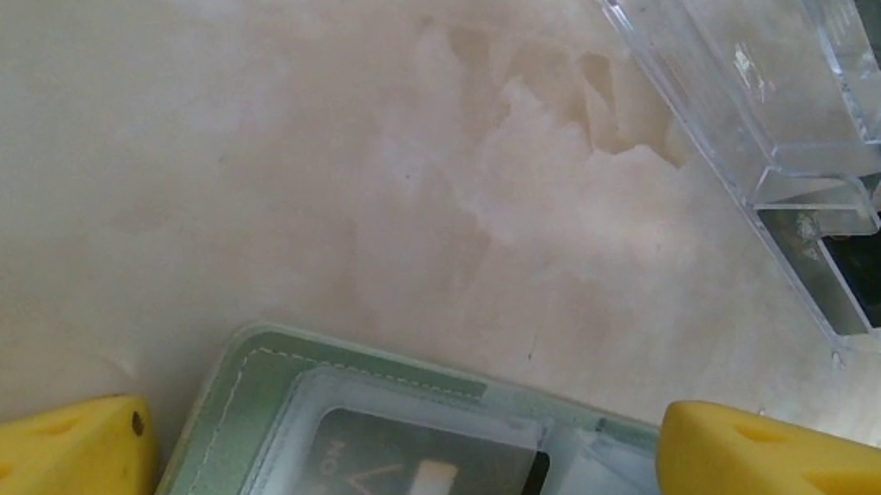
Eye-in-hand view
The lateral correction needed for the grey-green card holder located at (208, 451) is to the left.
